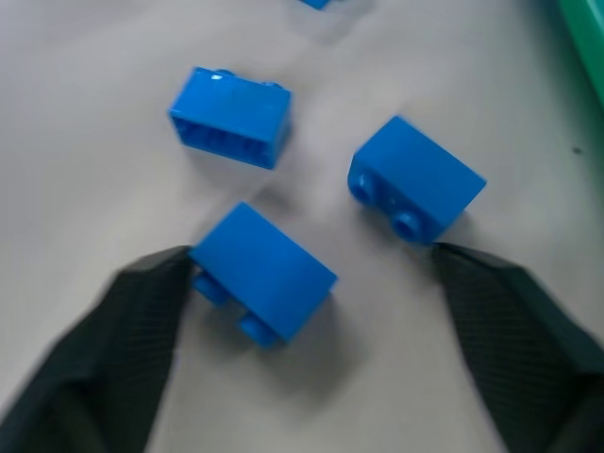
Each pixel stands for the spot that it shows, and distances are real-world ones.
From the point at (x=297, y=439), how far is the point at (x=333, y=159)? No need to be exact.

8 cm

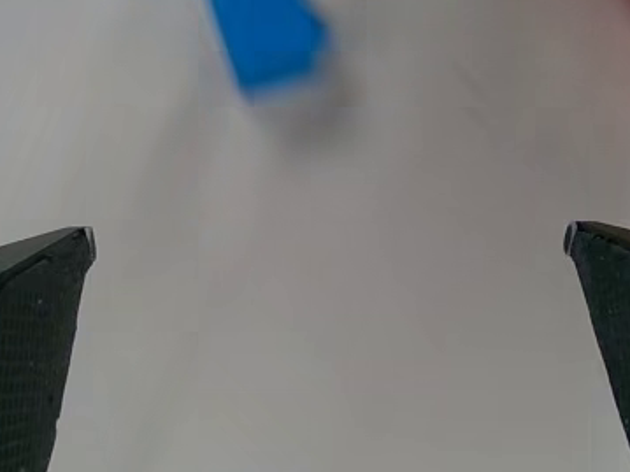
From the point at (x=295, y=251), how far is the point at (x=157, y=214)? No need to be exact.

4 cm

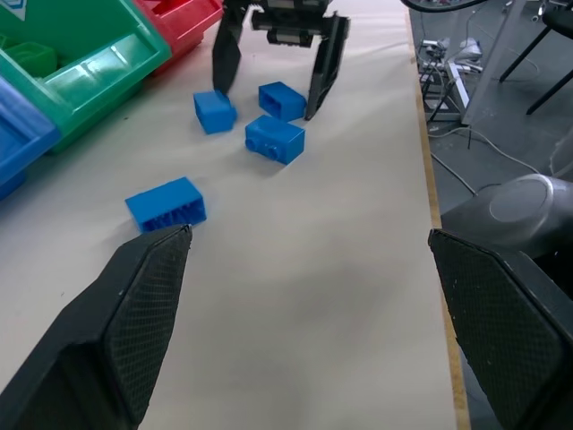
From the point at (x=298, y=342), how far is the point at (x=387, y=296)? No need to be exact.

4 cm

